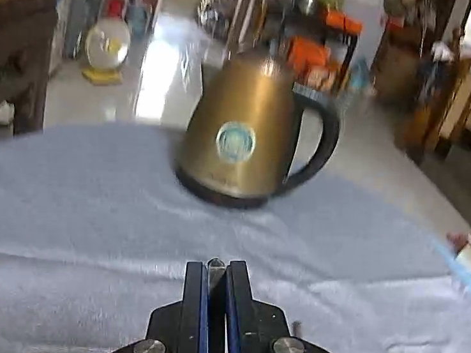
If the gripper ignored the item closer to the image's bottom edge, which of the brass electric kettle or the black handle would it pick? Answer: the black handle
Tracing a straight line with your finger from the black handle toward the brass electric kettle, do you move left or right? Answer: left
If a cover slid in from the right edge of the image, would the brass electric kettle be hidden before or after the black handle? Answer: after
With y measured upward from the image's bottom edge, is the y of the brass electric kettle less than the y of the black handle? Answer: yes
